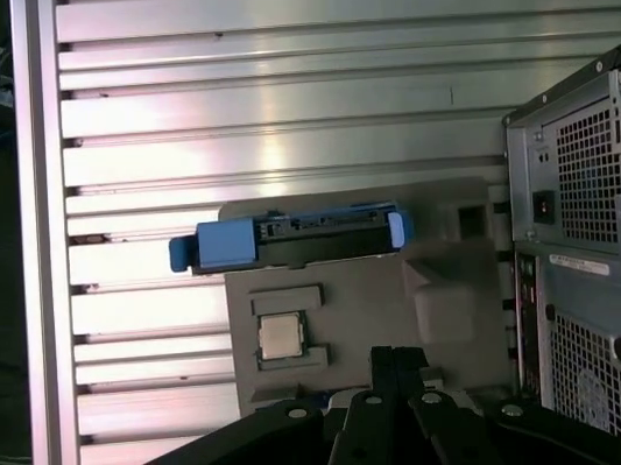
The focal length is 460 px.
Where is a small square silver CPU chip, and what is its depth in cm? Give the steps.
Position in the image: (280, 331)
Edges: (258, 338), (302, 334)
Size in the image = sqrt((302 - 258)^2 + (338 - 334)^2) = 44 px
Actual size ≈ 3.4 cm
Distance from the camera = focal length * actual size / size in the image = 460 * 3.4 / 44 = 35.5 cm
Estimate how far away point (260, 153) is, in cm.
38.0
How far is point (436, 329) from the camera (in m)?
0.232
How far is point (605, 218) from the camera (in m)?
0.255
